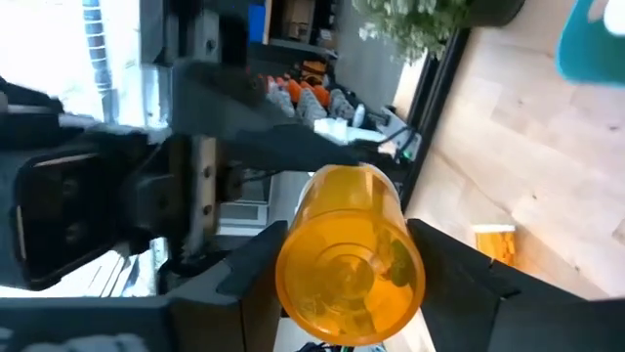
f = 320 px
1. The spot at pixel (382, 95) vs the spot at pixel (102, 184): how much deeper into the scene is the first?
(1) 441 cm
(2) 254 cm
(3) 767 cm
(2) 254 cm
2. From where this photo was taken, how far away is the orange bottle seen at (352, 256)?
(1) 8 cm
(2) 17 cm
(1) 8 cm
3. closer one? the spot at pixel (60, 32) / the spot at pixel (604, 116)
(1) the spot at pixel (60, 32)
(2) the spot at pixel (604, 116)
(2) the spot at pixel (604, 116)
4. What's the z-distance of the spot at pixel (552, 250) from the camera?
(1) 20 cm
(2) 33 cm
(2) 33 cm
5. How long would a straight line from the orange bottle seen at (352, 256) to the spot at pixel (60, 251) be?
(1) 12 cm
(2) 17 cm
(1) 12 cm
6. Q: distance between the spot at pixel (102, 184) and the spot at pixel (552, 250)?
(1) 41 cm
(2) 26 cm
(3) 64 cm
(1) 41 cm
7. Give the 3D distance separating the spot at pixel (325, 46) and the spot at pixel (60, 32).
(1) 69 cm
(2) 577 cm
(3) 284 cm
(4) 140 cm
(3) 284 cm
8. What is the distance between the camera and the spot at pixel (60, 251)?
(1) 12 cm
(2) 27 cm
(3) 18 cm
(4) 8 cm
(1) 12 cm
